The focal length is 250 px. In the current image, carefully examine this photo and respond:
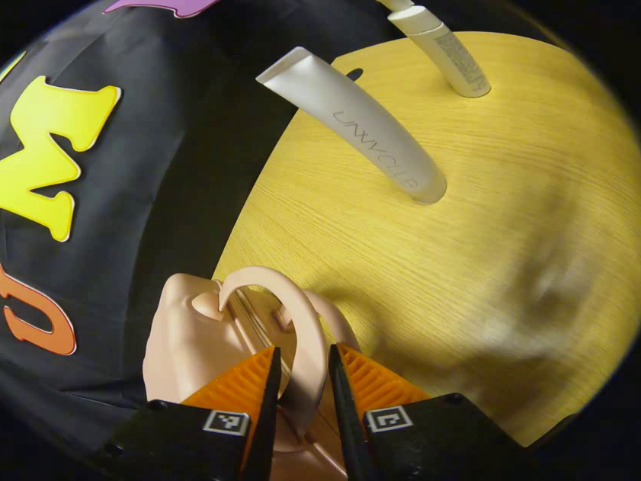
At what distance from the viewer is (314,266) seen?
282mm

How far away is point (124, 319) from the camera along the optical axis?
373 millimetres

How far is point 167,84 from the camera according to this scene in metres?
0.265

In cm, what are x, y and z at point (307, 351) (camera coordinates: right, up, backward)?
(-0.6, -6.1, -10.6)

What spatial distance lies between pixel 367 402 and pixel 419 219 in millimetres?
183

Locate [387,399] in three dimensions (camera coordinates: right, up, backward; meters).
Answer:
(0.026, -0.067, -0.070)

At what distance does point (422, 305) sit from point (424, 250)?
0.054 metres

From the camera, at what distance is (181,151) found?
33.5 centimetres

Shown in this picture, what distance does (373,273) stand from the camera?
225 mm

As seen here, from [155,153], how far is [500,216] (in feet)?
1.546

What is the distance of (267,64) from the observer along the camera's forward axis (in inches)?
13.14

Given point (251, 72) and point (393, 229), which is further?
point (251, 72)

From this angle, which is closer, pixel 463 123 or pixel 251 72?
pixel 463 123

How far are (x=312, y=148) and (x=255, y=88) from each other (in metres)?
0.181

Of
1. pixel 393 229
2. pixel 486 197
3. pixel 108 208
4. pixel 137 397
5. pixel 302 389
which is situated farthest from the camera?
pixel 137 397

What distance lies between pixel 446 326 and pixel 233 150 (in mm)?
427

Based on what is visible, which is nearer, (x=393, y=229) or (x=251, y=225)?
(x=393, y=229)

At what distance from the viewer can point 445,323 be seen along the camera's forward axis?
0.160 metres

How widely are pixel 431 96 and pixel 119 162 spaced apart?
1.600ft

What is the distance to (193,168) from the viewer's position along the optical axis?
359mm

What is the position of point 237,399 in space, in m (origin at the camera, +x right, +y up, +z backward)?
(-0.031, -0.069, -0.069)

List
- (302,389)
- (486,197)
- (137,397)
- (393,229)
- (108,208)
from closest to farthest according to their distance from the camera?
(302,389) → (486,197) → (393,229) → (108,208) → (137,397)

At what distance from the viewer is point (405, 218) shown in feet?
0.731
